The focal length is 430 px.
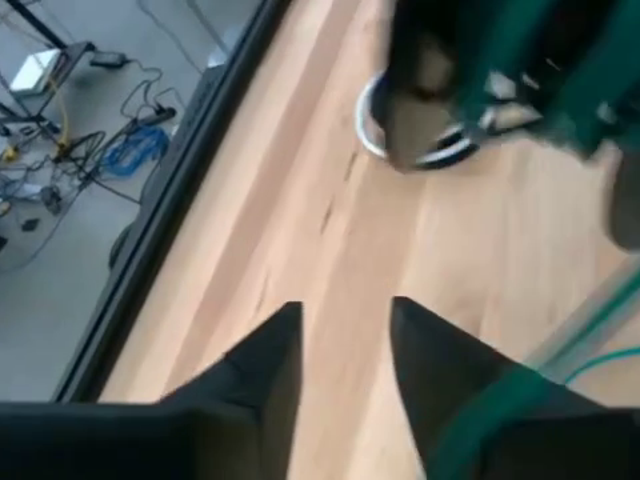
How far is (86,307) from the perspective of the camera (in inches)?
60.09

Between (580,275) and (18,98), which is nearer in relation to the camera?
(580,275)

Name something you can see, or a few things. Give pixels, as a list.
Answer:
- teal strand (510, 399)
- black cord (379, 138)

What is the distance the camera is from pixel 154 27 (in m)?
2.372

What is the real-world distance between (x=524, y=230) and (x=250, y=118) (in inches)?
9.25

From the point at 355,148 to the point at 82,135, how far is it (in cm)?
224.8

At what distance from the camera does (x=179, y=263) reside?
1.028 ft

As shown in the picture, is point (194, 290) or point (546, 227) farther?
point (194, 290)

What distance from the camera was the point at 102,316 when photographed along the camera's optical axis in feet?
0.963

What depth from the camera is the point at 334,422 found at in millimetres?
214

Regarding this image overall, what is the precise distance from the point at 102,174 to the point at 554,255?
6.578ft

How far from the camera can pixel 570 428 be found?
4.5 cm

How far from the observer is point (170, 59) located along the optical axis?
2.106 m

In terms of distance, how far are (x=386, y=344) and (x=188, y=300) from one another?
0.469 feet

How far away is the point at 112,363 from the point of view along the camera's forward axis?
29.2 cm

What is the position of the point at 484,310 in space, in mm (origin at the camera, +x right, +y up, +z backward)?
(79, -34, -209)

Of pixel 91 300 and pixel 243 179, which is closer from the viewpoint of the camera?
pixel 243 179

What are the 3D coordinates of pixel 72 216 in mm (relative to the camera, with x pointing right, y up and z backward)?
(-1067, 100, -1833)
